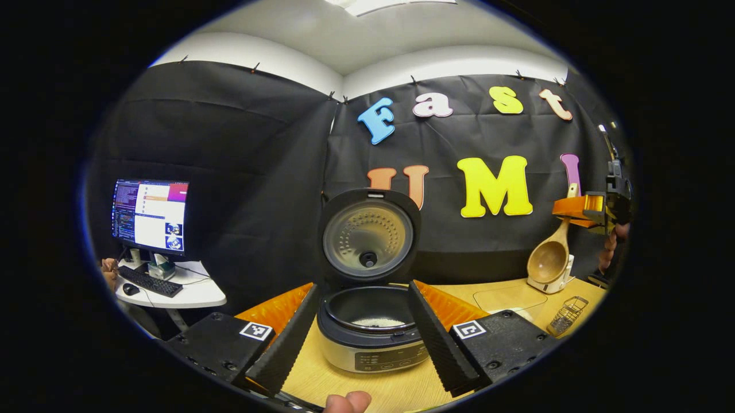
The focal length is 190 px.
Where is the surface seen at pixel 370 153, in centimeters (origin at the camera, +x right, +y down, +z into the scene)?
(2.7, -34.0, 95.5)

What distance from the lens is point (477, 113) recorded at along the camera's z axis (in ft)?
2.07

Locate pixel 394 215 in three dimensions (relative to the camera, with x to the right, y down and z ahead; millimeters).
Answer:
(55, 16, 346)

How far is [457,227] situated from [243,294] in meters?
1.05

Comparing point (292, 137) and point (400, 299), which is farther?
point (292, 137)

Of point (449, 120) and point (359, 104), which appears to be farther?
point (359, 104)

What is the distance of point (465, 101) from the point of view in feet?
2.17

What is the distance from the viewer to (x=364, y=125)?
99.4 centimetres

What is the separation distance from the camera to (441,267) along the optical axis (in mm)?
681

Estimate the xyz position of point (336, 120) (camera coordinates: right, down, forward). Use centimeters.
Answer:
(-19.9, -67.2, 108.2)

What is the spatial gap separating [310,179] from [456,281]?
0.93 m

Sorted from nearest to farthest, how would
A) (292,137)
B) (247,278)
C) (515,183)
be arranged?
1. (515,183)
2. (247,278)
3. (292,137)

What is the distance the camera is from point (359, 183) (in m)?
0.94

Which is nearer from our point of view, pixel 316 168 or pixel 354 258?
pixel 354 258

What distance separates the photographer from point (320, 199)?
1001 mm

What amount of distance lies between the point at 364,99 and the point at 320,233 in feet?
3.66

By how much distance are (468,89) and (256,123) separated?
1107 millimetres

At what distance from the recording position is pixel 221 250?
2.021ft

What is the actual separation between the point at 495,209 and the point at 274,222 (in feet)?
3.25

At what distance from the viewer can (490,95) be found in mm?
571

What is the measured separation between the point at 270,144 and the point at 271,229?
0.49 m

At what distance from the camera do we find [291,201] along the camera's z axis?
2.869ft

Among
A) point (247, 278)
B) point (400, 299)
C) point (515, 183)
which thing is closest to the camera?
point (400, 299)
